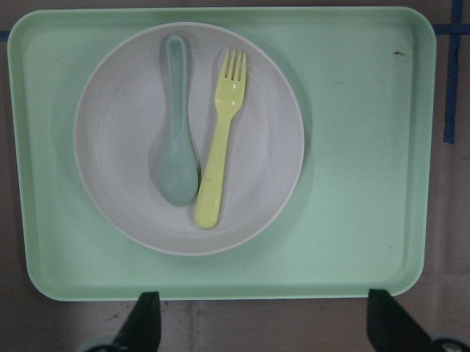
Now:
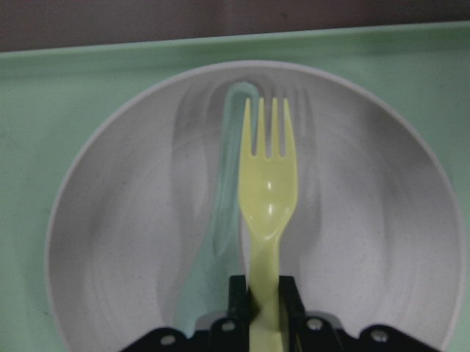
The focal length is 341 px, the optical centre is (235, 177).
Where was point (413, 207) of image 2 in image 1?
[281, 108]
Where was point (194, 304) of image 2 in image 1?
[160, 169]
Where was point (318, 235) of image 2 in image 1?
[230, 128]
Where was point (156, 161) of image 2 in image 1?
[135, 85]
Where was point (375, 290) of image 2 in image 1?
[264, 160]
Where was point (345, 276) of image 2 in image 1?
[247, 152]
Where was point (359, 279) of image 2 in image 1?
[255, 153]
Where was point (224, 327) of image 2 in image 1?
on the gripper
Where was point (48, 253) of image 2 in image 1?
[75, 133]
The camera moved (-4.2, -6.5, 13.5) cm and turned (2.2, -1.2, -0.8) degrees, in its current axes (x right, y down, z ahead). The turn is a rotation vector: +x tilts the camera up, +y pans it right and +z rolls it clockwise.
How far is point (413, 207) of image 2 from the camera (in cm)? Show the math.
Match in image 1: (281, 108)
Lens distortion: small
With the camera's turn undone = (281, 108) rotated by (-2.2, 1.2, 0.8) degrees = (289, 122)
Parallax in x = 289 - 413 = -124 px
Pixels from centre = 289 - 235 = 54 px
Depth = (focal length * move right - pixels from centre * move ahead) / parallax = (341 * (-4.2) - 54 * 13.5) / (-124) = (-1432.2 - 729) / (-124) = -2161.2 / (-124) = 17.4 cm
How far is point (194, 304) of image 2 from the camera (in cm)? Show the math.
Match in image 1: (160, 169)
Lens distortion: small
With the camera's turn undone = (160, 169) rotated by (-2.2, 1.2, 0.8) degrees = (167, 181)
Parallax in y = 181 - 304 = -123 px
Pixels from centre = 181 - 177 = 4 px
Depth = (focal length * move down - pixels from centre * move ahead) / parallax = (341 * (-6.5) - 4 * 13.5) / (-123) = (-2216.5 - 54) / (-123) = -2270.5 / (-123) = 18.5 cm
